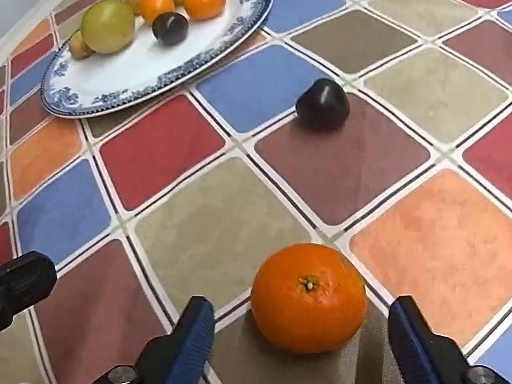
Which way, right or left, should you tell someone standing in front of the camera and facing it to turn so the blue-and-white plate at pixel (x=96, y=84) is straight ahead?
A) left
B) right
B

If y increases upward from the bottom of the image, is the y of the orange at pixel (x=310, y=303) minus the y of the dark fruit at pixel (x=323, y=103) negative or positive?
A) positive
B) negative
B

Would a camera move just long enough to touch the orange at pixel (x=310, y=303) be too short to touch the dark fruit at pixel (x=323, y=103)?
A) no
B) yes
B

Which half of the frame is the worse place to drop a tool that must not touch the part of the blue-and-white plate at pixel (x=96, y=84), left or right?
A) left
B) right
A

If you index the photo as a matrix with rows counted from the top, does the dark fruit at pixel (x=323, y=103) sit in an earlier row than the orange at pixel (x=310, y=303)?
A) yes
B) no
A

